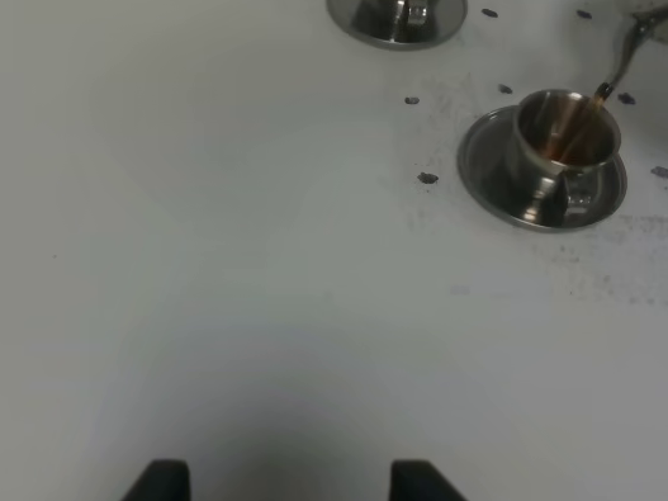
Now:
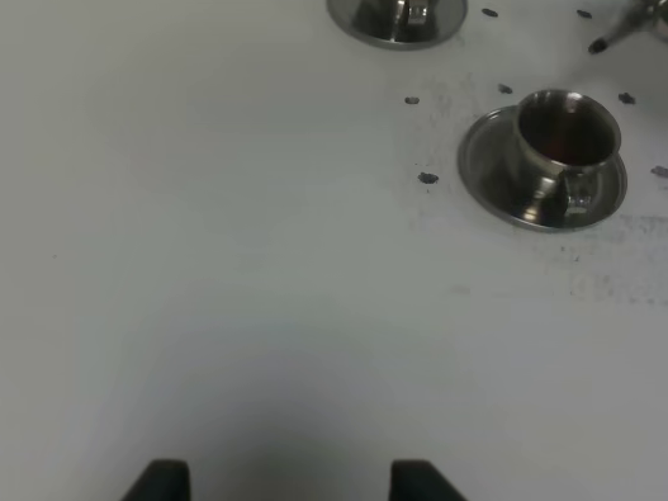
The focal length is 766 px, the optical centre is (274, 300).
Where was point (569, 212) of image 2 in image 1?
[569, 212]
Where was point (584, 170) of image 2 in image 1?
[584, 170]
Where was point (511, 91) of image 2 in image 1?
[511, 92]
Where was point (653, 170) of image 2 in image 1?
[653, 170]
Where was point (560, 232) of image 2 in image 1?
[560, 232]
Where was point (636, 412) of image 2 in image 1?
[637, 413]
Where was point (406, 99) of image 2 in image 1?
[405, 99]
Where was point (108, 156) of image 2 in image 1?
[107, 156]
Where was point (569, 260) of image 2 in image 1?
[569, 260]
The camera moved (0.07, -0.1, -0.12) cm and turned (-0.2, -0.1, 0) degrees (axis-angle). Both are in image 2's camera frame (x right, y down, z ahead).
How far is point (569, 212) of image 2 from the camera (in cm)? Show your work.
In image 1: (569, 212)
Lens distortion: small
Without the rotation = (569, 212) rotated by (0.2, 0.1, 0) degrees = (571, 209)
Shift in y = 209 - 212 = -3 px, too small to triangulate
Depth ≈ 42.4 cm
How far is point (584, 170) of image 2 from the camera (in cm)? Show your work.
In image 1: (584, 170)
Lens distortion: small
Without the rotation = (584, 170) rotated by (0.2, 0.1, 0) degrees = (586, 167)
Shift in y = 167 - 170 = -3 px, too small to triangulate
Depth ≈ 40.3 cm
